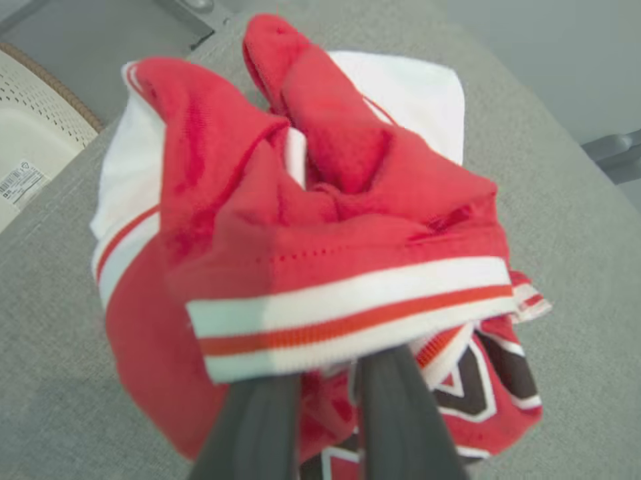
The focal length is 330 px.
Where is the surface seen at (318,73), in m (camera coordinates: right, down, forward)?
(-0.001, -0.067, 0.127)

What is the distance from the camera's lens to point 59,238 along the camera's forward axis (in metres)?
0.15

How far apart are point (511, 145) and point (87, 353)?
0.29 metres

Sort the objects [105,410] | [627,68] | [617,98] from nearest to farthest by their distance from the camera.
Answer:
[105,410] < [627,68] < [617,98]

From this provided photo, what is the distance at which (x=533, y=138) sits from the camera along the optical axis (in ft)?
0.80

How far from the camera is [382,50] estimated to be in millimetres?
214

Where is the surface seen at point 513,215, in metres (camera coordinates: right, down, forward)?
(0.133, -0.017, 0.223)

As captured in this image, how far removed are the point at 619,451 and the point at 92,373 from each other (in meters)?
0.34

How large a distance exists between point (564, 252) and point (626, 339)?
0.287ft

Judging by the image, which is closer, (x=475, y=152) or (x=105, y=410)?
(x=105, y=410)

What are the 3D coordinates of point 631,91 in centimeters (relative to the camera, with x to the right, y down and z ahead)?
(45.9, -21.9, 45.2)

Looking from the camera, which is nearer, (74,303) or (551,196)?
(74,303)

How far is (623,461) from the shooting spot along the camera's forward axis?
0.23 meters

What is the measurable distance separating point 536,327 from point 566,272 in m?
0.05

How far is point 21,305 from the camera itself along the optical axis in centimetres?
14.4

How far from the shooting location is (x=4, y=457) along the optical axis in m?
0.14

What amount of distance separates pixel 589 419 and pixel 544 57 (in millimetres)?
510

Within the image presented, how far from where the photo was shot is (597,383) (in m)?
0.23

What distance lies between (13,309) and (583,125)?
2.442 ft

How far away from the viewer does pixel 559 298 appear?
0.736 feet

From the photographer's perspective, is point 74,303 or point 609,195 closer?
point 74,303

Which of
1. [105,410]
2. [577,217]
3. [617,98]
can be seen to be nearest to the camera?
[105,410]

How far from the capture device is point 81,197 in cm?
15.5
